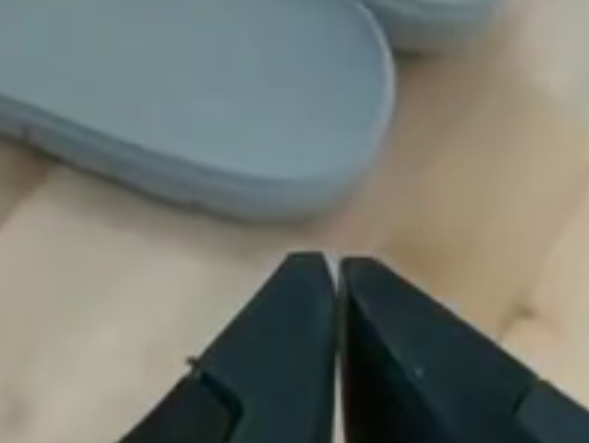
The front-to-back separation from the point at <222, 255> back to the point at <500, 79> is 0.074 m.
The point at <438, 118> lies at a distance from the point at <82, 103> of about 0.137 m.
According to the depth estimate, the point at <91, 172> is 0.279 m from the camera.
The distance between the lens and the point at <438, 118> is 0.343 m.
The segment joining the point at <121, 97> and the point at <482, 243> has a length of 0.133 m.
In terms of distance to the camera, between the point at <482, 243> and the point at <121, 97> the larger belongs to the point at <482, 243>.
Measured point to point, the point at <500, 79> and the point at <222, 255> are 0.138 m apart.
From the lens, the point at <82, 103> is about 0.259 m away.
